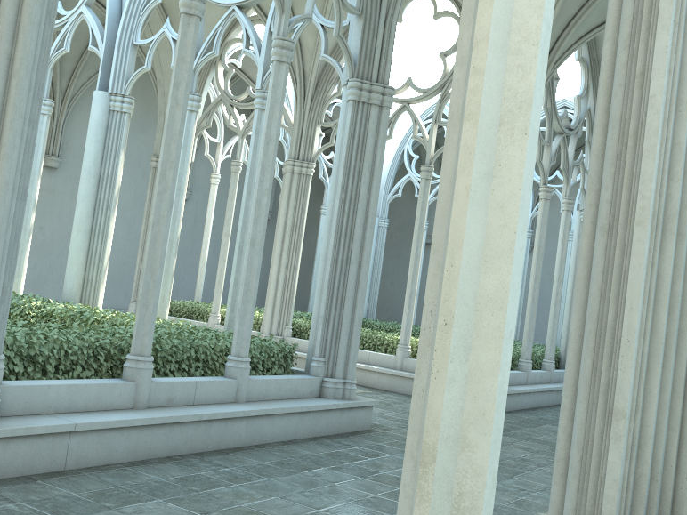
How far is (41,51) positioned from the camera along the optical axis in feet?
19.0

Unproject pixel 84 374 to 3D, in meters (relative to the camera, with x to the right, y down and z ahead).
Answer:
(-2.21, 1.00, 6.86)

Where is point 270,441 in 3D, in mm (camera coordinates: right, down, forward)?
(-726, 1828, 7883)

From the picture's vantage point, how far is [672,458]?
2.74 meters

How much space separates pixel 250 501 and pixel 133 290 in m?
12.6

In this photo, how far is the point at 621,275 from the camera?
2.81 metres

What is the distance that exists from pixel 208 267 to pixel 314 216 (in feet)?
18.8

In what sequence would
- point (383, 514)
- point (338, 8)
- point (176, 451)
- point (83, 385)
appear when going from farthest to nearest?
1. point (338, 8)
2. point (176, 451)
3. point (83, 385)
4. point (383, 514)

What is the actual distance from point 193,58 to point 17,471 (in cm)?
367

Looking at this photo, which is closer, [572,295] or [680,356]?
[680,356]

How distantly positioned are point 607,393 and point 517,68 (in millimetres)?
1613

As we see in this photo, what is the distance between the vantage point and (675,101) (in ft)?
9.06

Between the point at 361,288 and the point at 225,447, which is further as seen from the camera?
the point at 361,288

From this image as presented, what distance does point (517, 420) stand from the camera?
39.3 ft

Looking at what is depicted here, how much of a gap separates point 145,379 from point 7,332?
3.89 ft

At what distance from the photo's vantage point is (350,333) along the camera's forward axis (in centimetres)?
919

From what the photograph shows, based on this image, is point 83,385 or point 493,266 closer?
point 493,266

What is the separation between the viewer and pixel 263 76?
1038cm

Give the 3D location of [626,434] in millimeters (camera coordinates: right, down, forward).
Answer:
(973, 610, 2680)

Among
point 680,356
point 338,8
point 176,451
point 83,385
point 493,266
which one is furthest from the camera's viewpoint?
point 338,8

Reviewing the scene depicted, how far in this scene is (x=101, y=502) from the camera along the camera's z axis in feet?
17.2

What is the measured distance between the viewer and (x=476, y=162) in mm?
1548

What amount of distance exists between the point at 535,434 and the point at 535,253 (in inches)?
186
